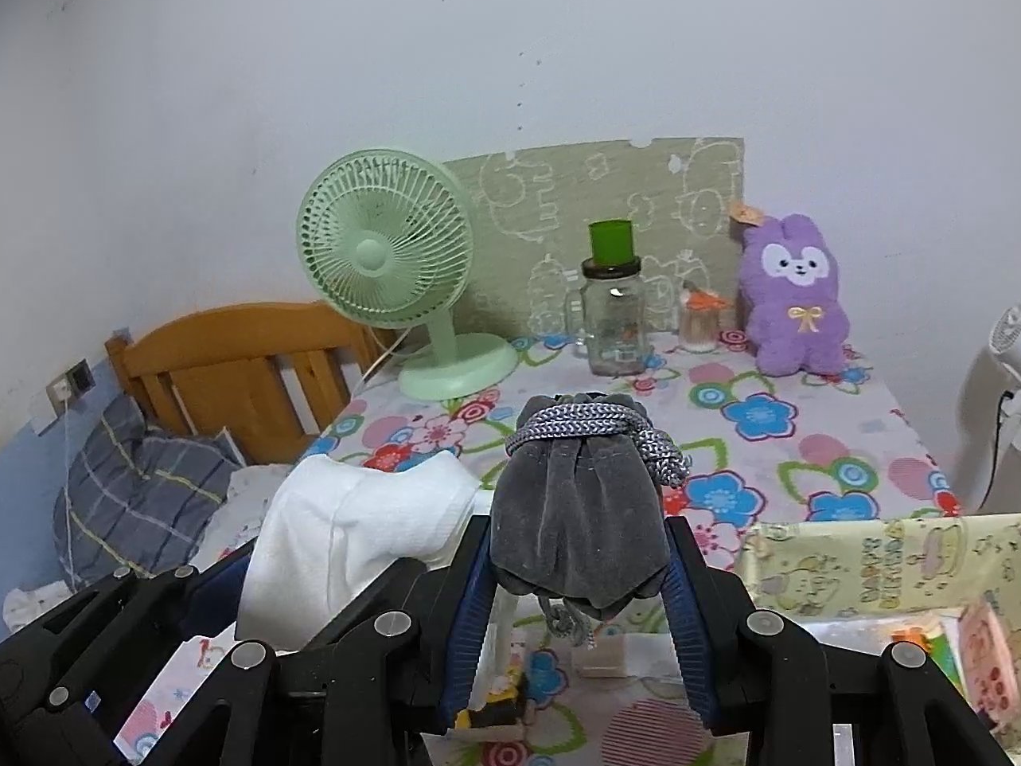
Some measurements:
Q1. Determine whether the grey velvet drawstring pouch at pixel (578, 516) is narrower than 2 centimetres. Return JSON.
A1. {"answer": false}

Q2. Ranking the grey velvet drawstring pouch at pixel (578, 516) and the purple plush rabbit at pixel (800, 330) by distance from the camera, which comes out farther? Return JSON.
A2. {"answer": "purple plush rabbit"}

